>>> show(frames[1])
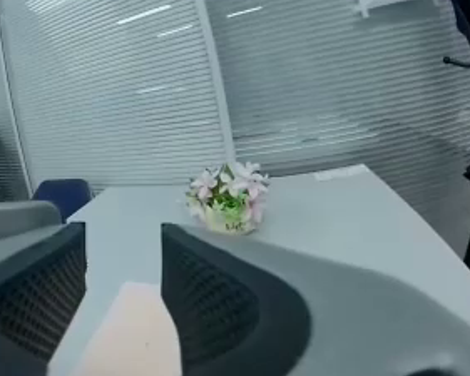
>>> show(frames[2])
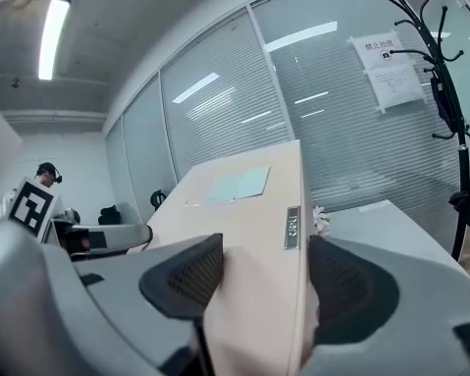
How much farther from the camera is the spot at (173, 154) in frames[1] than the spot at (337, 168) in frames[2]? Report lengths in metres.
0.280 m
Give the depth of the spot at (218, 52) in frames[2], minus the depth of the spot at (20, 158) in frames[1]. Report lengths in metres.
-0.139 m
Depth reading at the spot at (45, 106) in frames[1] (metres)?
~0.899 m
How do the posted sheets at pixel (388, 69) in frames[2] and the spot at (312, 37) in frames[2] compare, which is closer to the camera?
the posted sheets at pixel (388, 69) in frames[2]
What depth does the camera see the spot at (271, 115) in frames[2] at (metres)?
~0.796 m
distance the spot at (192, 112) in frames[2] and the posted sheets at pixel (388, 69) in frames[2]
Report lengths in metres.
~1.369 m
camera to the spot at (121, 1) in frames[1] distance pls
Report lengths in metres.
~0.711 m
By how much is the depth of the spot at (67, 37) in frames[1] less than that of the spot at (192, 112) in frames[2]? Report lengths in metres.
0.344 m
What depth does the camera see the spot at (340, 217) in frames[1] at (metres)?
~0.669 m
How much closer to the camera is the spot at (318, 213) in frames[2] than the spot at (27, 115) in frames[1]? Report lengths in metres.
0.473 m
